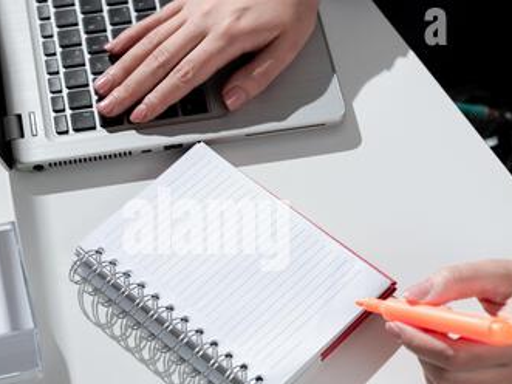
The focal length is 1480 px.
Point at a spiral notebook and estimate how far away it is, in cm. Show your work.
Pixel: (226, 277)
Edge pixels: (99, 228), (350, 330)
Span in pixels = √((350 − 99)² + (330 − 228)²) = 271 px
Physical span ≈ 19.9 cm
Depth = focal length × physical span / span in pixels = 1480 × 19.9 / 271 = 108.7 cm
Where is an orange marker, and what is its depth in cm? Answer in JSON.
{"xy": [446, 321], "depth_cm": 101.1}
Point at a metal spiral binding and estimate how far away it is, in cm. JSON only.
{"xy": [155, 341], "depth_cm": 109.2}
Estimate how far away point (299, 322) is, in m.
1.076
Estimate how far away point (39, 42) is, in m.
1.155
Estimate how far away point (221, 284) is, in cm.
108.9
